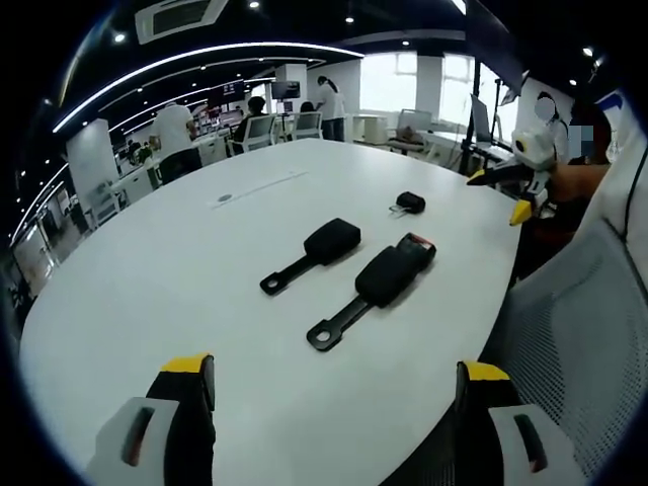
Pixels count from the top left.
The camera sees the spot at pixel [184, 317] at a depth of 21.1cm.
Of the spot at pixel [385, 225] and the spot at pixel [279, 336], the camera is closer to the spot at pixel [279, 336].
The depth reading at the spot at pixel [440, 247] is 32.1cm.
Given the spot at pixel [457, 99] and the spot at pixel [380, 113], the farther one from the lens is the spot at pixel [380, 113].
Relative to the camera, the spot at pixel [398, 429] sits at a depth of 13.3cm.
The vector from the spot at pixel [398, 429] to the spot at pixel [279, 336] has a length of 14.7cm.
